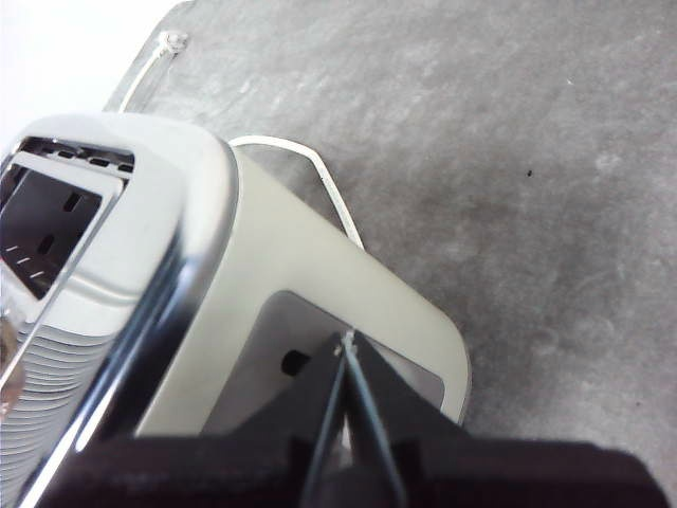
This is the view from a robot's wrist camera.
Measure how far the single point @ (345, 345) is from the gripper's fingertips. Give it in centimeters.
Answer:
Around 0.7 cm
